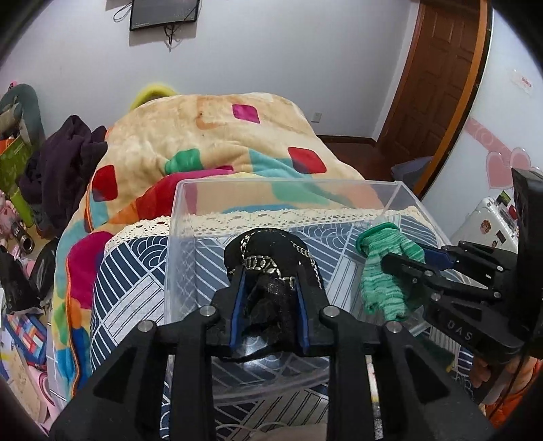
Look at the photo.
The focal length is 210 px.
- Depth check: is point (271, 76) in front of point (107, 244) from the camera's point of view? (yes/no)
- no
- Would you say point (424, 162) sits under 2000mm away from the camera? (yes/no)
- yes
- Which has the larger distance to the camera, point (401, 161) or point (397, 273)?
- Between point (401, 161) and point (397, 273), the object deeper in the scene is point (401, 161).
